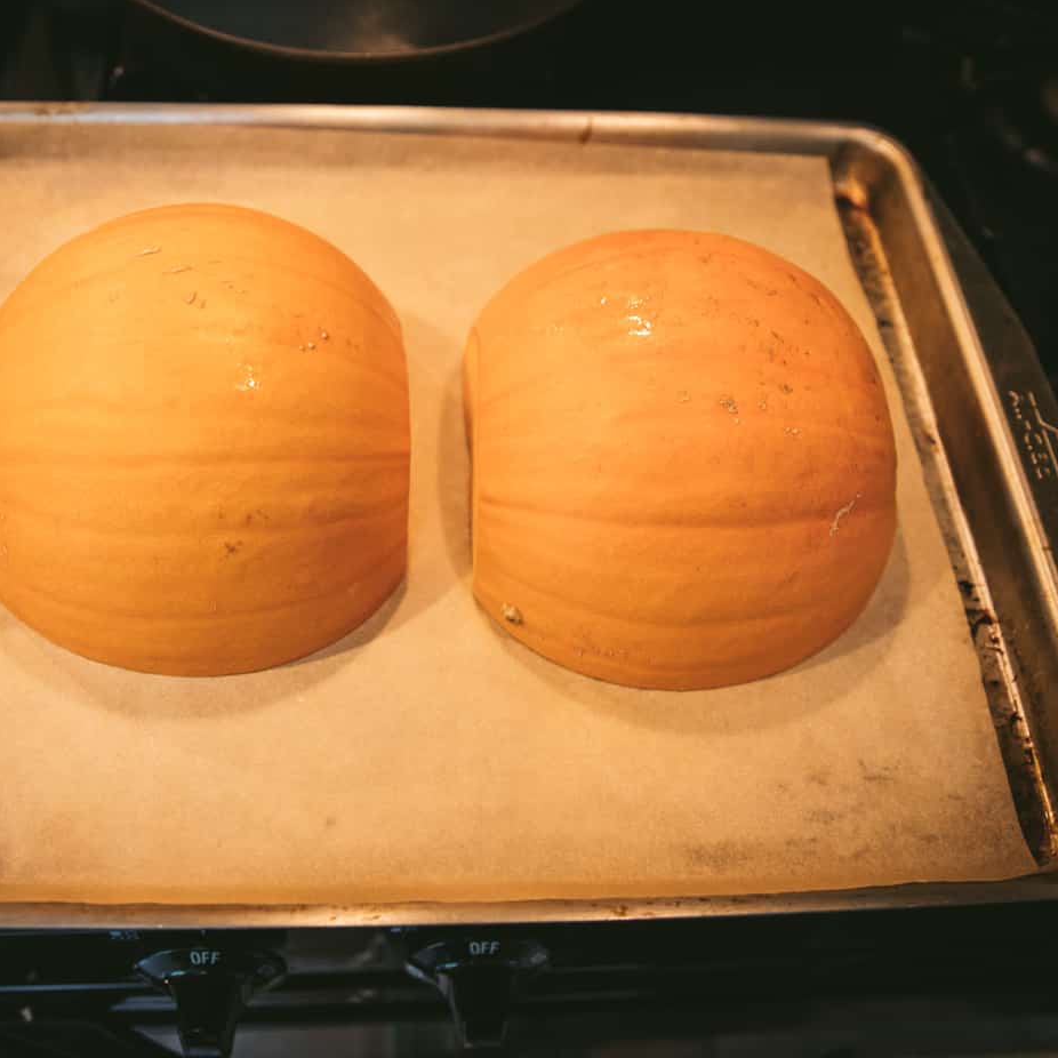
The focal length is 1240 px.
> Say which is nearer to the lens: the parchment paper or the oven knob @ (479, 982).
the oven knob
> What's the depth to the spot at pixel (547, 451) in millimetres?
422 mm
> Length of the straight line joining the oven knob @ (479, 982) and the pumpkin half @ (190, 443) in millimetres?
195 mm
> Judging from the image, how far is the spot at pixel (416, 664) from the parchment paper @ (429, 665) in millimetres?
5 mm
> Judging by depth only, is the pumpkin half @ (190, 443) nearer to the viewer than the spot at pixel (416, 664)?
yes
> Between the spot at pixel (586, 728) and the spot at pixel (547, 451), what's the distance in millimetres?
104 mm
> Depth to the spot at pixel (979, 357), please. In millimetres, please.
504 mm
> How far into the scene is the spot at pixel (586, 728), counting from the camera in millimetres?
450 mm
